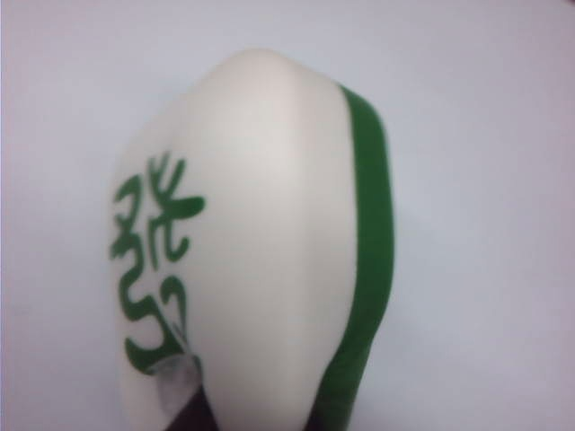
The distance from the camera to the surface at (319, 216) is 9 centimeters.
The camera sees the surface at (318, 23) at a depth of 19 centimeters.
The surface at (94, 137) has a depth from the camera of 17 centimeters.
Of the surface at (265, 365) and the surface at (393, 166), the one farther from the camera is the surface at (393, 166).
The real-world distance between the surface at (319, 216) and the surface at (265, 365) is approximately 3 centimeters.
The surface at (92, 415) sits 15 centimeters from the camera.
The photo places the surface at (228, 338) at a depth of 8 centimeters.
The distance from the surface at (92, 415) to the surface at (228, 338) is 10 centimeters.
